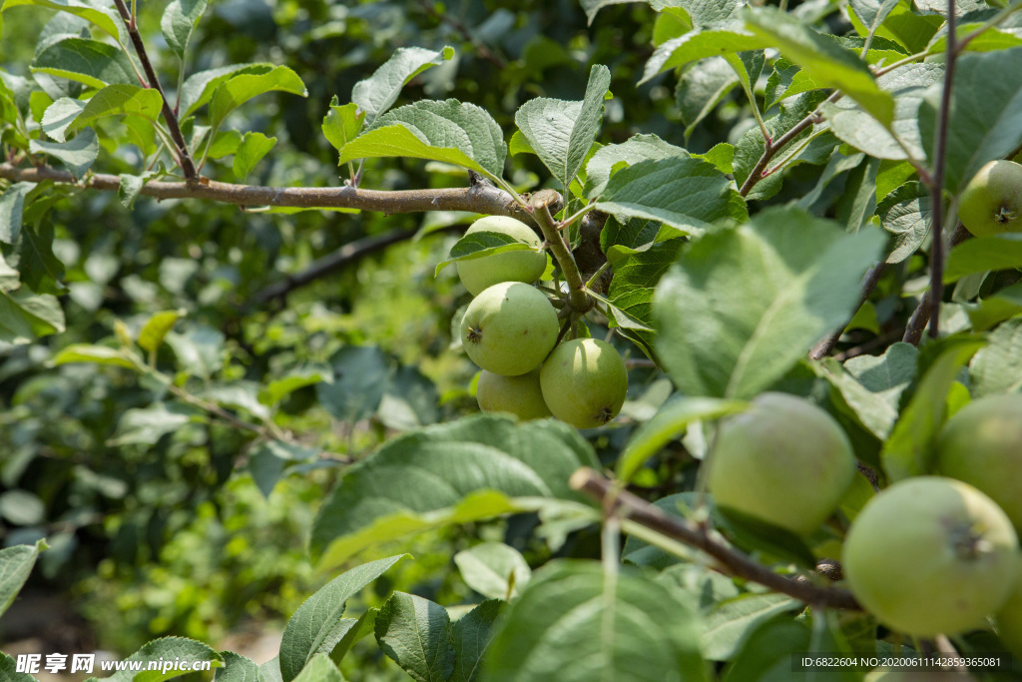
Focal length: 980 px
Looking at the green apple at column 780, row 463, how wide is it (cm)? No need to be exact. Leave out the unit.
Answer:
4
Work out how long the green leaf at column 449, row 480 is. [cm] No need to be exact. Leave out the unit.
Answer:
8
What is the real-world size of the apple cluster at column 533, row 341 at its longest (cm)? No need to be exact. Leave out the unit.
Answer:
11
